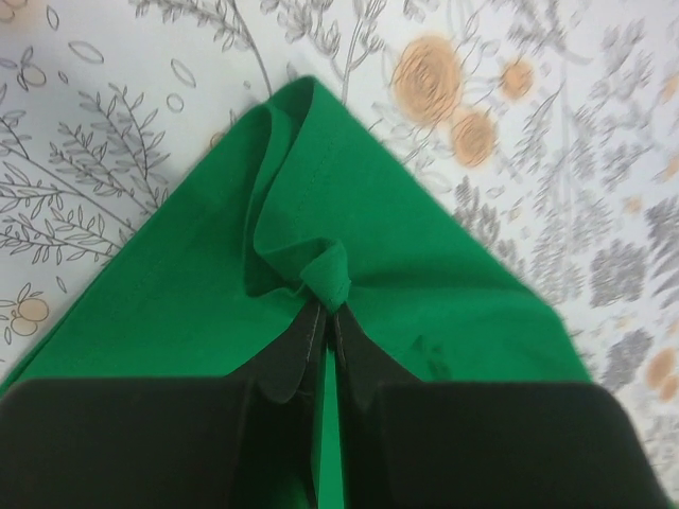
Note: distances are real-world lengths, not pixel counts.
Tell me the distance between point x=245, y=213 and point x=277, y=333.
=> 6.1 cm.
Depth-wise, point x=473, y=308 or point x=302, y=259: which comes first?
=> Point x=302, y=259.
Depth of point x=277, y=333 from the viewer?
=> 20.2 cm.
